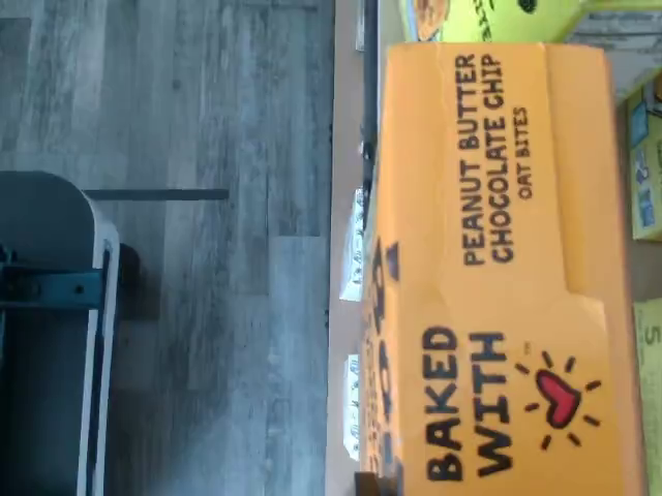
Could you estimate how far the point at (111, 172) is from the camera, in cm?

It's 104.6 cm away.

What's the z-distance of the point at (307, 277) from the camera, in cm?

I'd estimate 103.2 cm.

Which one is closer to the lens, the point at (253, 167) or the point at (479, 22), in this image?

The point at (479, 22) is nearer the lens.

